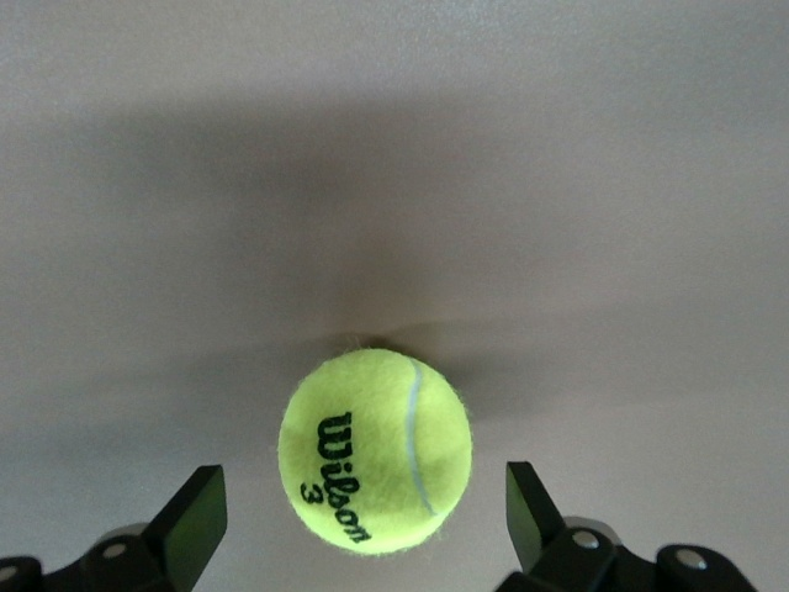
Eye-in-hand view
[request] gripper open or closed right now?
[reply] open
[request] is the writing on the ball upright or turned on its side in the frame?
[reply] It's turned on its side, running steeply down the ball.
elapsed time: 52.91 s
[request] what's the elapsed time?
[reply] 52.91 s
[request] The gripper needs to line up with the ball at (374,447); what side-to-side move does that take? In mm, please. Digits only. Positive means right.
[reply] 4
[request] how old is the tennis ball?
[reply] can't tell from a photo
